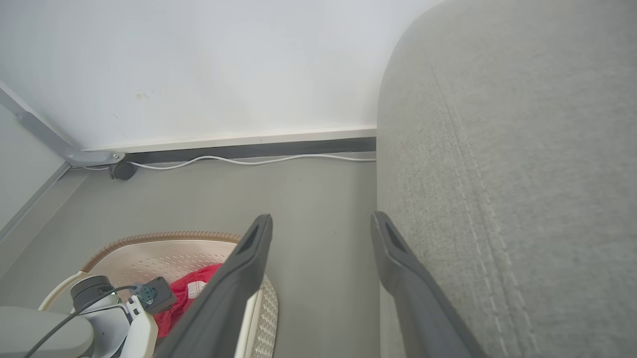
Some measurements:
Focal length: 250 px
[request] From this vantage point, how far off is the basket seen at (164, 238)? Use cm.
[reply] 37.0 cm
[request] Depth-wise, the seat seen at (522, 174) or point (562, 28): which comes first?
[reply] The seat seen at (522, 174)
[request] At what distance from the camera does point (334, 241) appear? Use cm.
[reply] 48.5 cm
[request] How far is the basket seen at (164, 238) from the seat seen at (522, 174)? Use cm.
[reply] 42.4 cm
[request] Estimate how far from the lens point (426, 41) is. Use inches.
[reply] 8.2 in
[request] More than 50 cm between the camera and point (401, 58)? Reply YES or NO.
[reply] NO
